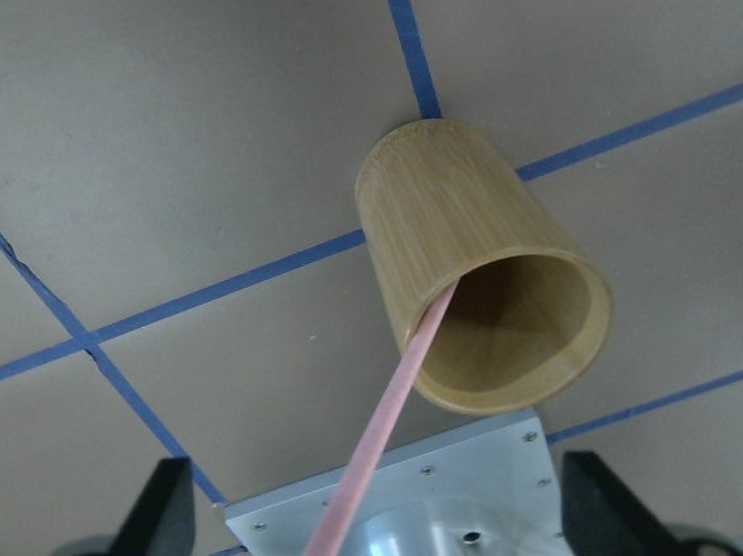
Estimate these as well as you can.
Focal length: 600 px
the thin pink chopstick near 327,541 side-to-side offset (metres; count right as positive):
-0.012
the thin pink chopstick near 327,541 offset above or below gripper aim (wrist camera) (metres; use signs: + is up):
-0.018
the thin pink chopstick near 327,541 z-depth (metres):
0.159
